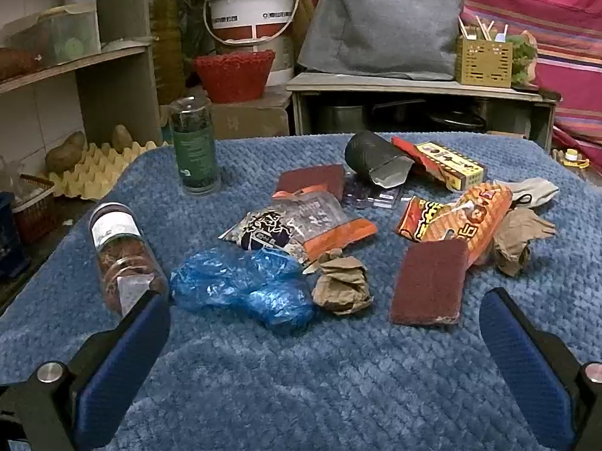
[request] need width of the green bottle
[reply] 5.5 centimeters
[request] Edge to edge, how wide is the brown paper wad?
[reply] 4.0 centimeters
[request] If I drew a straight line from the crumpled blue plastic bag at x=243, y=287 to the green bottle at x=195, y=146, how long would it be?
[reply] 24.7 centimeters
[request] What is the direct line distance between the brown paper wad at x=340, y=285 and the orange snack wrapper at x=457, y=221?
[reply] 13.7 centimeters
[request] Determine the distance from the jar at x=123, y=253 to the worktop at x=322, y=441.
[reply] 22.4 centimeters
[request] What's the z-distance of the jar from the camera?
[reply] 29.5 centimeters
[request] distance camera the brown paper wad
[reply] 28.0 centimeters
